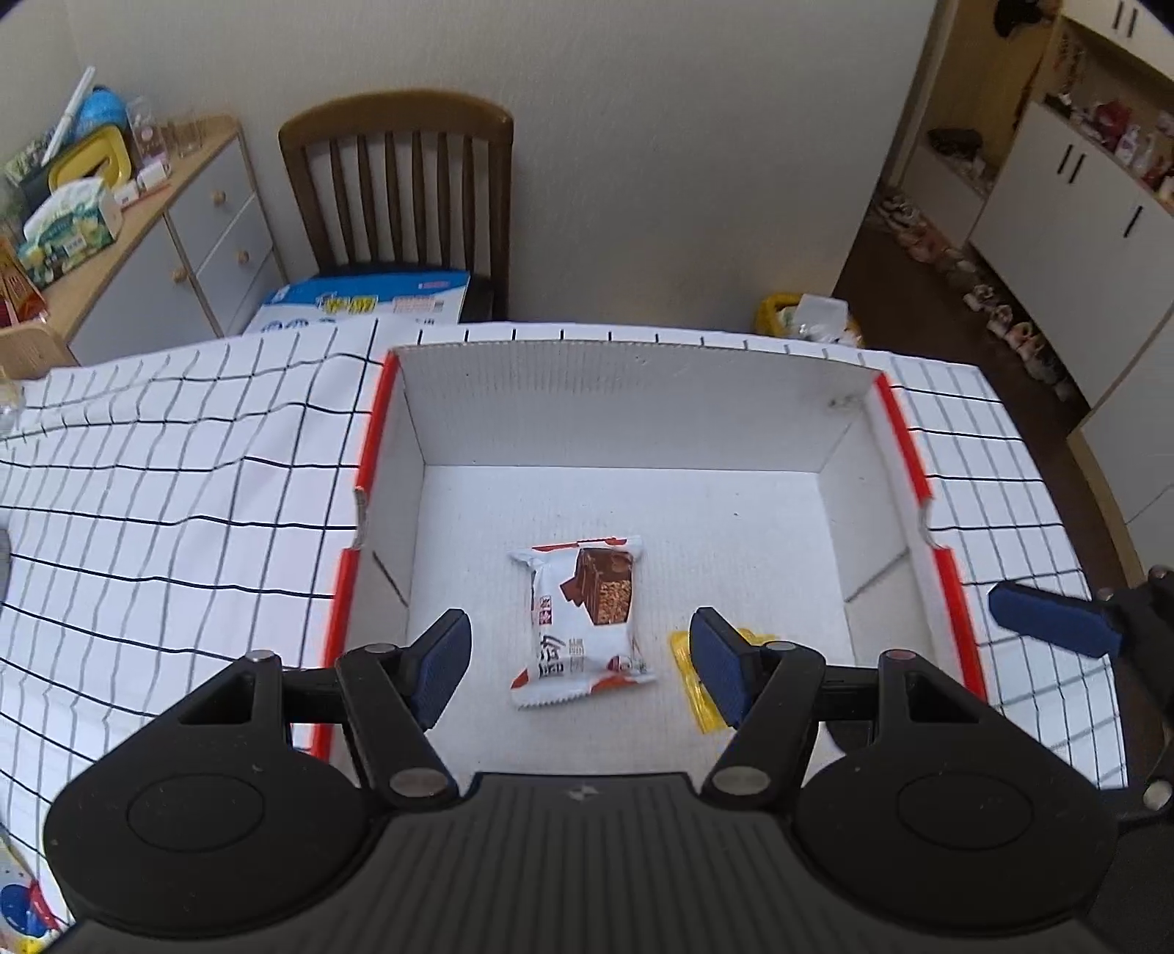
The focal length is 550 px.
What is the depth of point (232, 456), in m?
0.337
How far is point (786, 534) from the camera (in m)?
0.332
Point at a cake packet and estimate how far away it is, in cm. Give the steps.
Position in the image: (580, 591)
Opposite edges: (569, 543), (583, 696)
Apparent size = √((583 − 569)² + (696 − 543)²) = 154 px
True size ≈ 8.1 cm
Depth = focal length × true size / apparent size = 550 × 8.1 / 154 = 28.9 cm
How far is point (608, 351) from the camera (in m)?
0.270
